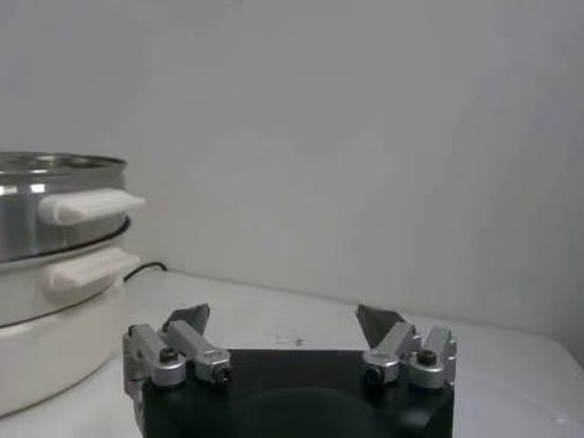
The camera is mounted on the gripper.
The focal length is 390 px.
Looking through the camera, point (409, 131) is about 57 cm away.
Of point (16, 193) and point (259, 117), the one with the larger depth is point (259, 117).
Point (16, 193) lies at a distance from point (414, 192) of about 49 cm.
In camera coordinates, point (567, 279) has a depth of 55 cm.
The segment joining point (526, 256) and point (259, 117) has a length of 44 cm.
